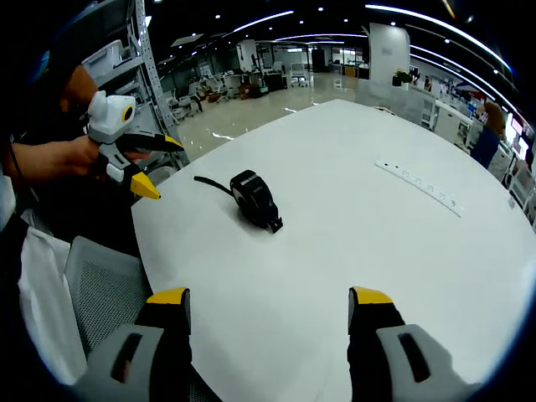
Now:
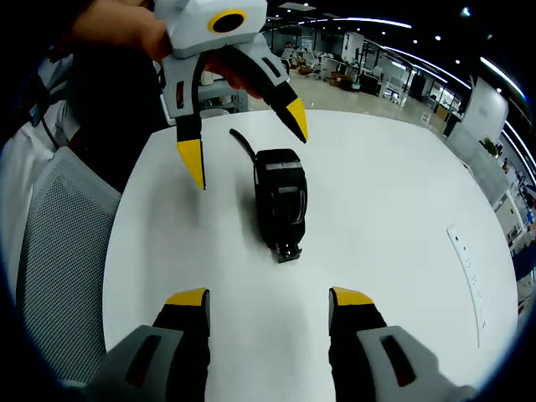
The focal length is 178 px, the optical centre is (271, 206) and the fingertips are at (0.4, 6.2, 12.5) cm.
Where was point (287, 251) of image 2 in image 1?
[274, 224]
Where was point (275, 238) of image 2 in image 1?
[263, 219]
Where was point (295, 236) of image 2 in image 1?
[273, 213]
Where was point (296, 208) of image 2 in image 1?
[267, 197]
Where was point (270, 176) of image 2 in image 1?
[246, 187]
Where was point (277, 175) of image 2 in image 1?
[249, 185]
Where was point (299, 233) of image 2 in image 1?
[275, 210]
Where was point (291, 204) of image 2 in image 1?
[263, 196]
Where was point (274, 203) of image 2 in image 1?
[255, 200]
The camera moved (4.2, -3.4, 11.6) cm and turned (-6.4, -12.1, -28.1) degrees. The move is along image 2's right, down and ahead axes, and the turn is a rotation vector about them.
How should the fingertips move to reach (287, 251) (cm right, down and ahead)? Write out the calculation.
Same point in image 1: (274, 224)
Lens distortion: small
Without the rotation = (274, 224) rotated by (6.4, 12.1, 28.1) degrees = (306, 213)
Shift in y = 213 - 251 = -38 px
Pixels from centre = 213 - 206 = 7 px
Depth = (focal length × move down - pixels from centre × move ahead) / shift = (178 × (-3.4) - 7 × 11.6) / (-38) = (-605.2 - 81.2) / (-38) = -686.4 / (-38) = 18.1 cm
Right of the camera = (x - centre x) × depth / focal length = (287 - 271) × 18.1 / 178 = 1.6 cm
Down from the camera = (y - centre y) × depth / focal length = (251 - 206) × 18.1 / 178 = 4.6 cm
Offset = (right, down, depth) - fingertips = (1.6, 4.6, 18.1) - (0.4, 6.2, 12.5) = (1.2, -1.6, 5.6) cm
Would closing now pinch that exact spot? no
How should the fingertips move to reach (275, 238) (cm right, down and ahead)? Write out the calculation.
Same point in image 1: (263, 219)
Lens distortion: small
Without the rotation = (263, 219) rotated by (6.4, 12.1, 28.1) degrees = (299, 204)
Shift in y = 204 - 238 = -34 px
Pixels from centre = 204 - 206 = -2 px
Depth = (focal length × move down - pixels from centre × move ahead) / shift = (178 × (-3.4) - (-2) × 11.6) / (-34) = (-605.2 - (-23.2)) / (-34) = -582 / (-34) = 17.1 cm
Right of the camera = (x - centre x) × depth / focal length = (275 - 271) × 17.1 / 178 = 0.4 cm
Down from the camera = (y - centre y) × depth / focal length = (238 - 206) × 17.1 / 178 = 3.1 cm
Offset = (right, down, depth) - fingertips = (0.4, 3.1, 17.1) - (0.4, 6.2, 12.5) = (0.0, -3.1, 4.6) cm
Would closing now pinch that exact spot? no
